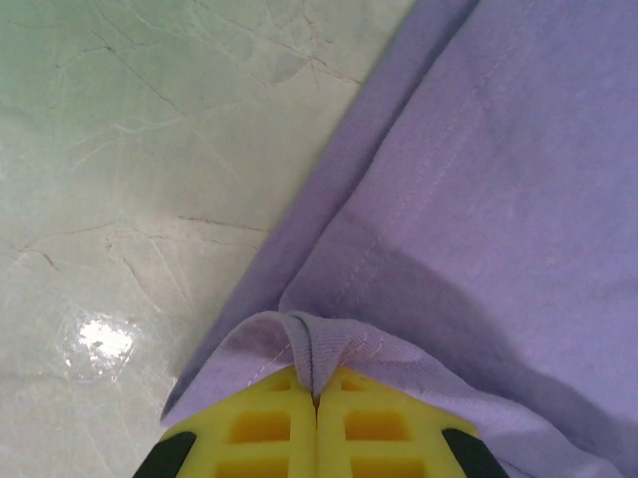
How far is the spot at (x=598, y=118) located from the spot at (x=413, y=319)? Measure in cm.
8.5

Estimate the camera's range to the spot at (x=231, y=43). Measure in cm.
10.5

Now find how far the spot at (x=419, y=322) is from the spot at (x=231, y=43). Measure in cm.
10.2

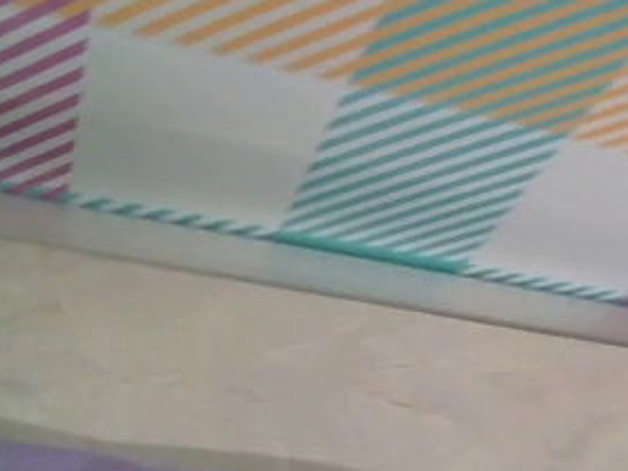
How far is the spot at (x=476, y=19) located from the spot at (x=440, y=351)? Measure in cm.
13.4

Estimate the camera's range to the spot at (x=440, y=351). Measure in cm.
35.7

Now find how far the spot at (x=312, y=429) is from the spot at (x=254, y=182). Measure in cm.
10.1

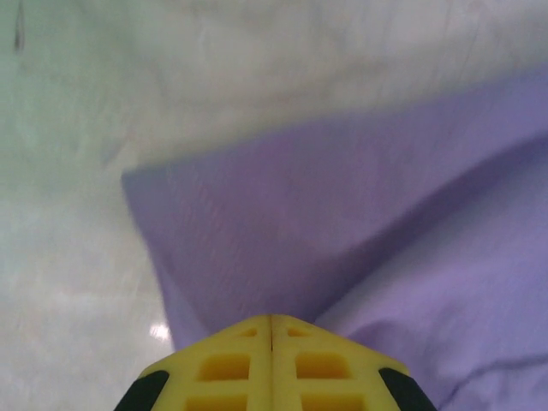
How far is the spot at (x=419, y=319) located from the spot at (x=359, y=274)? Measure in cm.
2.6

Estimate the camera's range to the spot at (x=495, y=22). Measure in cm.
8.9

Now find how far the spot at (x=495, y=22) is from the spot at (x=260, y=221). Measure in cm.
8.4

